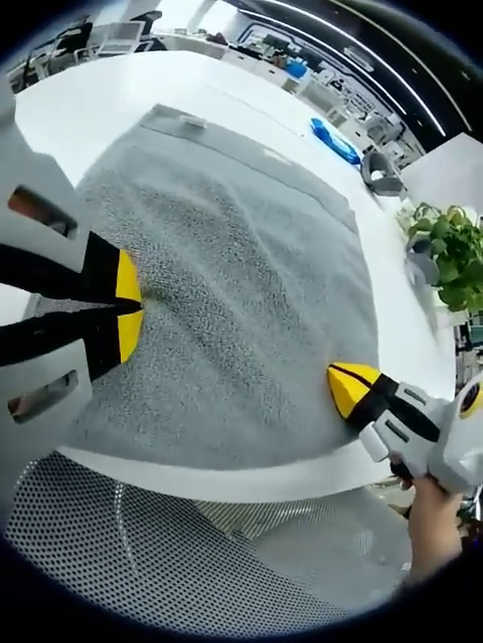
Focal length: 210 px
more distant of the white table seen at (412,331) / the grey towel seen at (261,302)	white table
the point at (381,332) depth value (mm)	254
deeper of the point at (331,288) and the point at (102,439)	point at (331,288)
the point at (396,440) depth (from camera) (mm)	100
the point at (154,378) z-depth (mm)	114
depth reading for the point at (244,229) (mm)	168
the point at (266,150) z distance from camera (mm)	232
